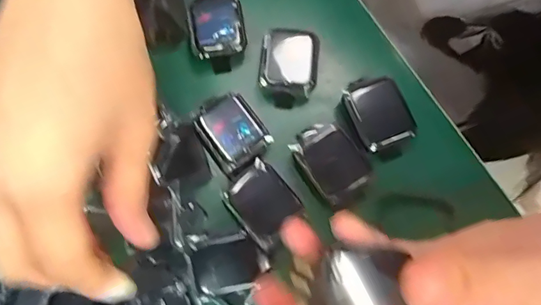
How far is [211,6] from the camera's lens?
29.1 cm

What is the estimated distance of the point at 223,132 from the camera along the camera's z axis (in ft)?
0.908

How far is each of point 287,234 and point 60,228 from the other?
87 mm

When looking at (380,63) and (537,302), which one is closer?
(537,302)

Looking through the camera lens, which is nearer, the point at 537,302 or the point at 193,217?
the point at 537,302

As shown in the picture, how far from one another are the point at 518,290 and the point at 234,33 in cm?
20.8

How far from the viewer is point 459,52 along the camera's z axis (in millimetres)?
349

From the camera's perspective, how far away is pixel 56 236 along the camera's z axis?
152 mm

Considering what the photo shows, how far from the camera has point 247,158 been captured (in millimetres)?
274

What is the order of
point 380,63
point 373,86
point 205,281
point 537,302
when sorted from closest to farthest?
point 537,302
point 205,281
point 373,86
point 380,63

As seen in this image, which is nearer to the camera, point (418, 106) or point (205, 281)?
point (205, 281)

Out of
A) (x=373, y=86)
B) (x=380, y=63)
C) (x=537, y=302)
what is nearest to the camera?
(x=537, y=302)

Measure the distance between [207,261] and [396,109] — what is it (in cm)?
14.7

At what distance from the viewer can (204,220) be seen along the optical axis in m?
0.274

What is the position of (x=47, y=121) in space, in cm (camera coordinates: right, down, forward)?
(-7.4, -1.0, 14.3)

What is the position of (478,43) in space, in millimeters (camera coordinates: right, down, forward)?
(145, -78, 330)

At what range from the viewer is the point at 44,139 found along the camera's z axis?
142 millimetres

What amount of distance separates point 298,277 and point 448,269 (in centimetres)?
5.5

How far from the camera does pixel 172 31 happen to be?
0.215 m

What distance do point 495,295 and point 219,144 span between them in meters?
0.164

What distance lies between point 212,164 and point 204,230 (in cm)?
4.1

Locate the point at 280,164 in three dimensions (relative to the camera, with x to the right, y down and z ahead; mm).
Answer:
(5, 7, 293)

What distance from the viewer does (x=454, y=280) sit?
16.8cm
